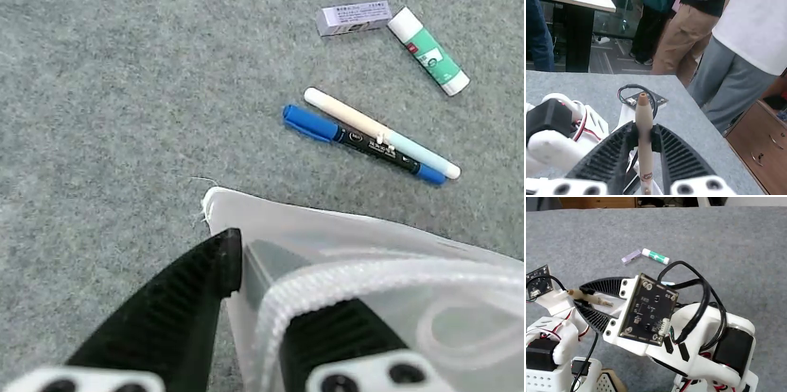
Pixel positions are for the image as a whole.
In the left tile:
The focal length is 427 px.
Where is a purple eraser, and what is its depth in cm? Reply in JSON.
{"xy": [354, 18], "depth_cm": 30.3}
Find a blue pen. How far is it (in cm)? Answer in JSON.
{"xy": [362, 143], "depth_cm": 29.7}
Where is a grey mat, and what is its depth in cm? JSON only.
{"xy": [93, 65], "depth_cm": 25.4}
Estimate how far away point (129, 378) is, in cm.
7.5
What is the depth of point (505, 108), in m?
0.34
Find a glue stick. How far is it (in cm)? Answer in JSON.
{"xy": [428, 51], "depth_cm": 31.4}
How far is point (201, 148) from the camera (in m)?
0.27
